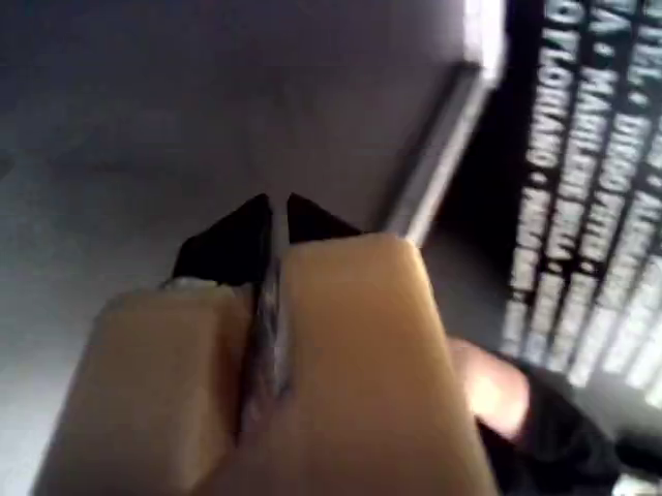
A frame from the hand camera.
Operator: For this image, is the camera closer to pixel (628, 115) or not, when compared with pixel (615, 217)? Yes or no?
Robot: yes
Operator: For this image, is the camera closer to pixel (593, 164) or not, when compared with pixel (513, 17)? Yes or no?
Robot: no
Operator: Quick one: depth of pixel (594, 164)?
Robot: 64.1 centimeters
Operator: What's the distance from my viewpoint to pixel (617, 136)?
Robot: 59.8 centimeters
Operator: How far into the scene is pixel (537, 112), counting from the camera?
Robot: 61.9 centimeters
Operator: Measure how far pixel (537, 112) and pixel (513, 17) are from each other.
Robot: 12.1 centimeters
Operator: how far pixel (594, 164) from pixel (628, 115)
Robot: 8.0 centimeters
